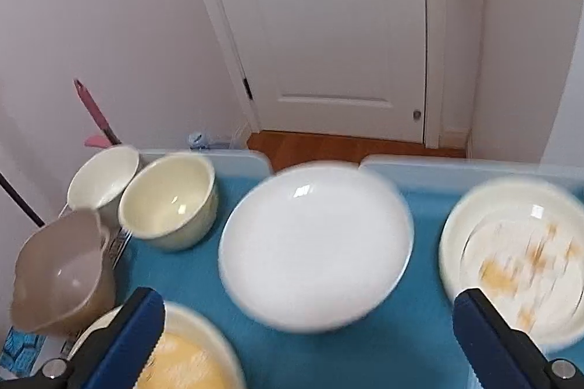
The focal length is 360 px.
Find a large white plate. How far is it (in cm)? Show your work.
Pixel: (316, 245)
Opposite edges: (219, 247), (412, 247)
Apparent span = 412 − 219 = 193 px
Actual span ≈ 18.1 cm
Distance from the camera = focal length × actual span ÷ apparent span = 360 × 18.1 ÷ 193 = 33.8 cm
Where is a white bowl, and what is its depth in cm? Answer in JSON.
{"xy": [167, 208], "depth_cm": 41.1}
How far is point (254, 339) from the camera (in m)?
0.30
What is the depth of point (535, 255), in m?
0.29
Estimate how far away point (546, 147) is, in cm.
43.9
